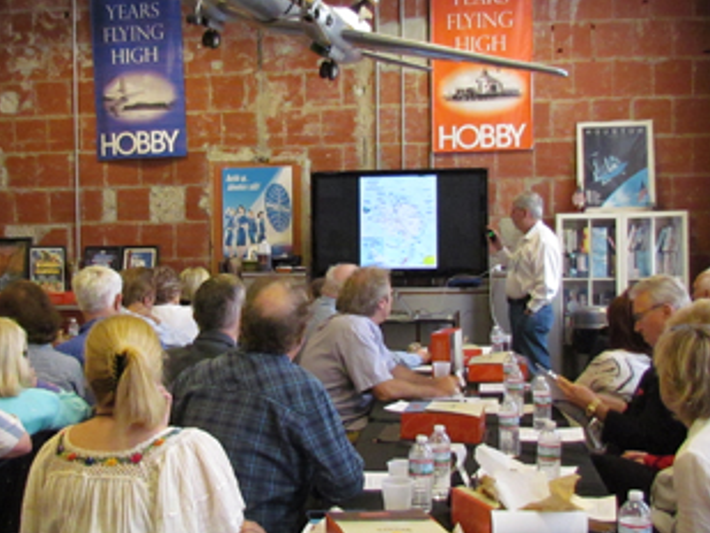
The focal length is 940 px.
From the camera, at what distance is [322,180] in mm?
8467

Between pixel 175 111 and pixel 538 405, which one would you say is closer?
pixel 538 405

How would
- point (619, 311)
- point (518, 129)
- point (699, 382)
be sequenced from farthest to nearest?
1. point (518, 129)
2. point (619, 311)
3. point (699, 382)

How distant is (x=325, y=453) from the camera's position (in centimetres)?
268

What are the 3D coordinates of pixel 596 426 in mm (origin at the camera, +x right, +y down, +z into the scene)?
(1024, 683, 4120)

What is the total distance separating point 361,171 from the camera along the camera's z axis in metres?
8.46

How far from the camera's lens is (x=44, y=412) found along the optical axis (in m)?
3.48

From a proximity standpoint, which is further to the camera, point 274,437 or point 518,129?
point 518,129

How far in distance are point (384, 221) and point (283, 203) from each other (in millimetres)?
1008

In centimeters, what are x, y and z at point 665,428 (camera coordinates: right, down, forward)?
(113, 59, 355)

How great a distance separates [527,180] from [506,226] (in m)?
0.49

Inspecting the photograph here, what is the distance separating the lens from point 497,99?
8608 millimetres

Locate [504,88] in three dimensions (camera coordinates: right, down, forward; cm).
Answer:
(132, -159, 858)

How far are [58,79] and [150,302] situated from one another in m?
4.33

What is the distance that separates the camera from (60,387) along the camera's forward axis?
13.3 feet

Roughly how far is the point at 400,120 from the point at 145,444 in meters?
6.83

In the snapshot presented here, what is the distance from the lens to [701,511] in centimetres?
225

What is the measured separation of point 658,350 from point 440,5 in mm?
6460

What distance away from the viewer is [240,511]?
223 centimetres

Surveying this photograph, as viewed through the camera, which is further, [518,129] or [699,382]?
[518,129]

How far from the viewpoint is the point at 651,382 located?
11.9ft

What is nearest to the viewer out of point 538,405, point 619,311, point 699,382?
point 699,382

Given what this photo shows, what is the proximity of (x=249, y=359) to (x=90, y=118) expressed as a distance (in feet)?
21.9
